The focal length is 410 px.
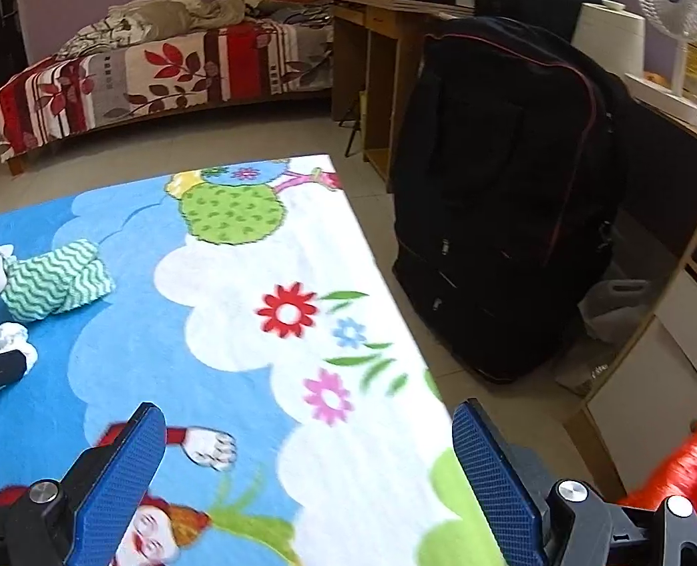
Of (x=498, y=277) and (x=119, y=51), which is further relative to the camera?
(x=119, y=51)

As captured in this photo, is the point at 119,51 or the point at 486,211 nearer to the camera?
the point at 486,211

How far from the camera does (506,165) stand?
2.163 feet

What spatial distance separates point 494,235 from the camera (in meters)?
0.73

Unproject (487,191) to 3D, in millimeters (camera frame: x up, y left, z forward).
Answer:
(168, -255, 711)

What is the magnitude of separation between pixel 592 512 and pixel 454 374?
2.993 ft

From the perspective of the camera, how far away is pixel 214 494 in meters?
0.15

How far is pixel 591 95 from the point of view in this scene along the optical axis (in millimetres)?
495

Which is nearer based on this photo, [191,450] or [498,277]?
[191,450]

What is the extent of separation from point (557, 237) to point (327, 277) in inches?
21.15

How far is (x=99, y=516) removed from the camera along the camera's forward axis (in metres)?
0.06

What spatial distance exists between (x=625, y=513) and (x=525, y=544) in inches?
1.08

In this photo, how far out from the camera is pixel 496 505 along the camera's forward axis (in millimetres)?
81

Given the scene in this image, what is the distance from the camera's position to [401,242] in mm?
1008

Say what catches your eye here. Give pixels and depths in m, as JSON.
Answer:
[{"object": "tissue", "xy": [5, 338], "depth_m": 0.173}, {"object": "black suitcase", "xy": [502, 207], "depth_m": 0.699}]

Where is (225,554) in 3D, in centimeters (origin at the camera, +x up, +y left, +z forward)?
(-11.1, 4.8, 13.5)

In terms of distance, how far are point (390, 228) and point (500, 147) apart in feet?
2.39

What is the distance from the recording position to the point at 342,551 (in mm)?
141
